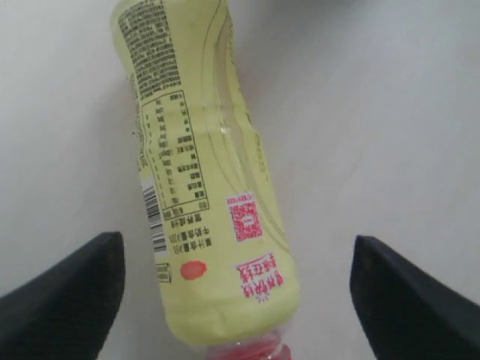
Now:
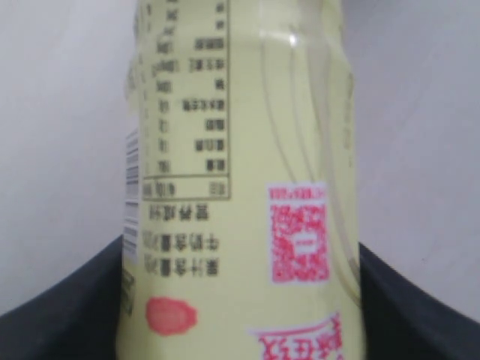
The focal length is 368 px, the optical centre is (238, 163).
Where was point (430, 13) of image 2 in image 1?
[378, 60]
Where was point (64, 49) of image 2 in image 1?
out of view
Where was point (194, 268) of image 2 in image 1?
moved
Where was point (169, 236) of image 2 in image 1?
moved
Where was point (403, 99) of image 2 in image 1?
[351, 148]
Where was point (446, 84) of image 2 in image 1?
[394, 134]
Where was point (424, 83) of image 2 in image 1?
[372, 132]
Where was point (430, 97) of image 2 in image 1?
[378, 147]
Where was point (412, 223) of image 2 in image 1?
hidden
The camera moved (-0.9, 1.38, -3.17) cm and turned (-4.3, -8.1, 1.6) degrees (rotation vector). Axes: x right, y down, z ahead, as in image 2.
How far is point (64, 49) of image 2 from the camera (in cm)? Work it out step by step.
In image 1: out of view, so can't triangulate
Estimated depth ≈ 26.9 cm
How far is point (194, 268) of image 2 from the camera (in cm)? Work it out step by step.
In image 1: it moved, so can't triangulate
Estimated depth ≈ 6.7 cm
